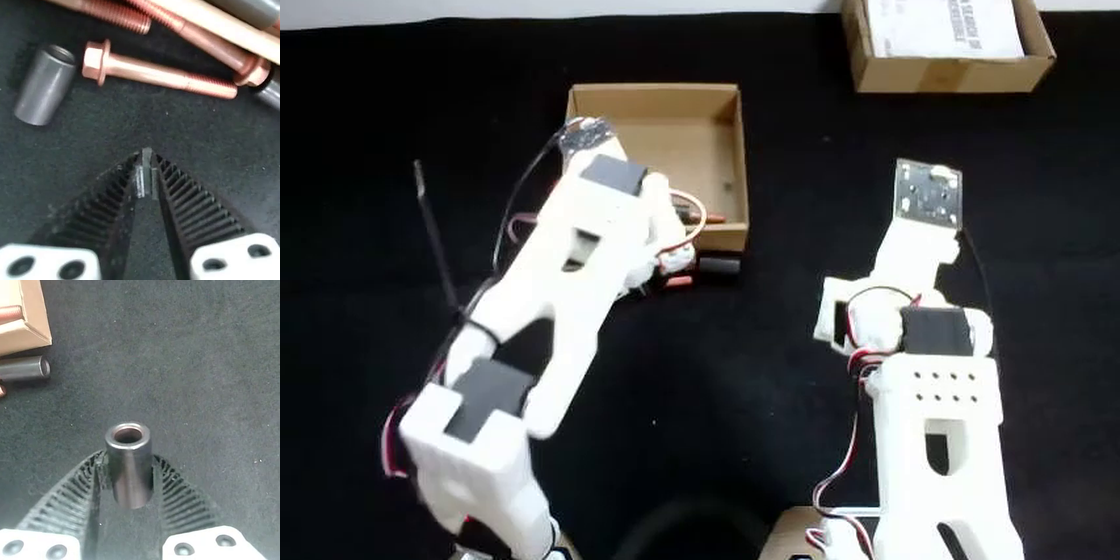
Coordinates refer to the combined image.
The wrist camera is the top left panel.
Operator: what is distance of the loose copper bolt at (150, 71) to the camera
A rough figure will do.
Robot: 13 centimetres
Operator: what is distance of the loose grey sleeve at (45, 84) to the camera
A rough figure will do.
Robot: 12 centimetres
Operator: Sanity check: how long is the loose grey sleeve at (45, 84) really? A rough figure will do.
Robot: 4 centimetres
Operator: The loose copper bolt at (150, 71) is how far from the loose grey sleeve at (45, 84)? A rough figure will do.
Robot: 4 centimetres
